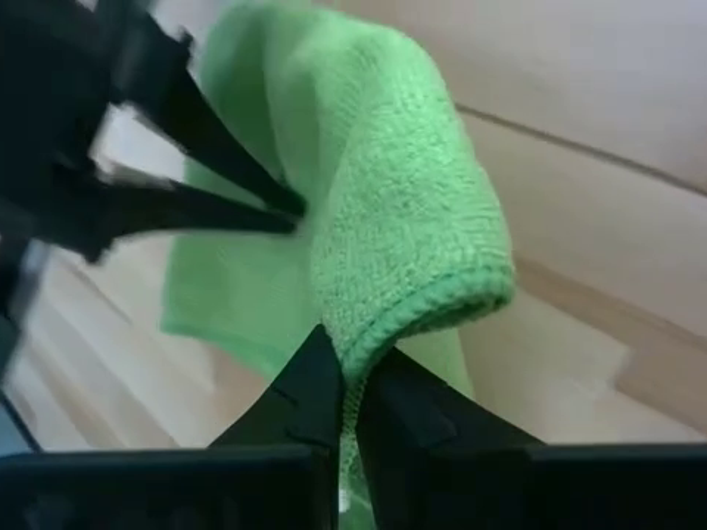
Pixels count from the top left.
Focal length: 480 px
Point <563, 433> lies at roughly 6.2 inches from the camera.
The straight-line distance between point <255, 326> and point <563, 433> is 4.9 inches.
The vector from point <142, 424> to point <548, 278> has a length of 10.2 inches.
